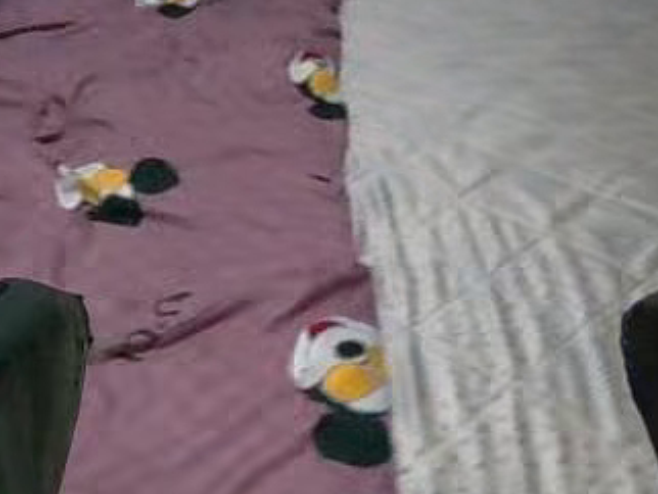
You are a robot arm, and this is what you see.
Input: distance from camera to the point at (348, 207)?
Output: 78.5cm.
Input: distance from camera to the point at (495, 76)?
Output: 104.8cm.
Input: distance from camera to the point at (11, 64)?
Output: 99.4cm.
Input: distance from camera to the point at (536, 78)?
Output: 104.4cm.
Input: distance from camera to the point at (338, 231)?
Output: 73.6cm.
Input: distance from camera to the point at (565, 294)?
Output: 71.6cm.
